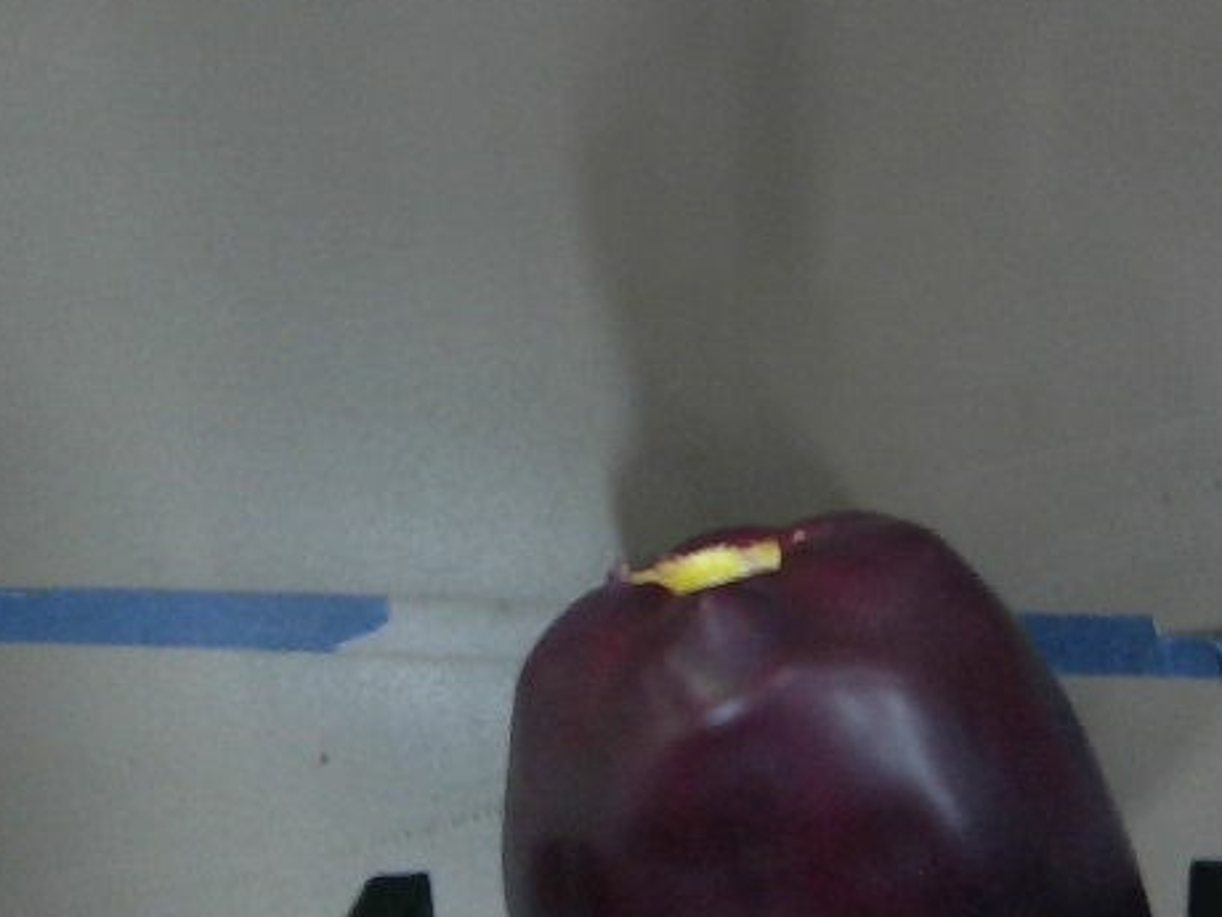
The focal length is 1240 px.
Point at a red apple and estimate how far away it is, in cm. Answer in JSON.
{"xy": [822, 854], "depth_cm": 11.8}
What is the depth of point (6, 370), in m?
0.176
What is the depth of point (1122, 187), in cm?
15.1
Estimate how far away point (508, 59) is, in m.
0.153
